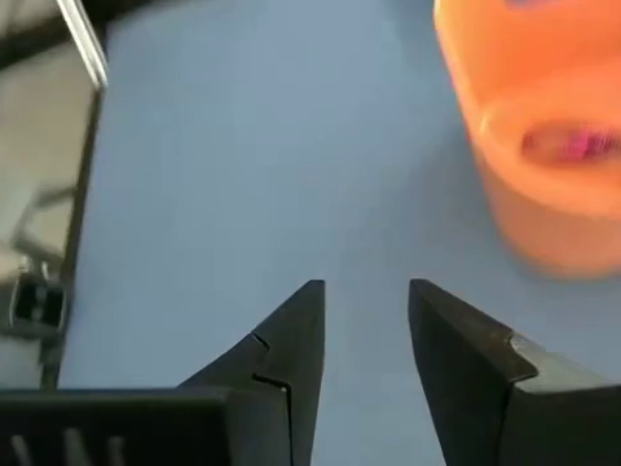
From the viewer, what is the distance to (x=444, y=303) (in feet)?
0.29

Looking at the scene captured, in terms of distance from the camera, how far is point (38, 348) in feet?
1.19

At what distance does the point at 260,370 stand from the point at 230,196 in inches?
12.72

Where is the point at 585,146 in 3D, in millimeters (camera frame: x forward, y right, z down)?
(277, 191, -60)

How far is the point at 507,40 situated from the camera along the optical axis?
28.3 centimetres

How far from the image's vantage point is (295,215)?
34.2 cm

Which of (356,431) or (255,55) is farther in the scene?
(255,55)

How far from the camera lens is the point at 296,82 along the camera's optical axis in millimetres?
413

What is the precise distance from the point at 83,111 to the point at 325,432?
461 millimetres

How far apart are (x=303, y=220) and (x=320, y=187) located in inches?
1.28

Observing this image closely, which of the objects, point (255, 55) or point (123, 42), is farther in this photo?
point (123, 42)

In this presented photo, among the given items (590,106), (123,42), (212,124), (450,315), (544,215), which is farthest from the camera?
(123,42)

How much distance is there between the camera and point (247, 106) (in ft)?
1.38

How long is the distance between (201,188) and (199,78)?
5.99 inches

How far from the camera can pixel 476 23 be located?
0.870 feet

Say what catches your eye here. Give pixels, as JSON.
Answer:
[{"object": "red cable", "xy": [585, 143]}]

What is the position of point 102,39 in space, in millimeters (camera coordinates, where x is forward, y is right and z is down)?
(580, -280, -262)

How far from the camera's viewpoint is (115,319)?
358mm
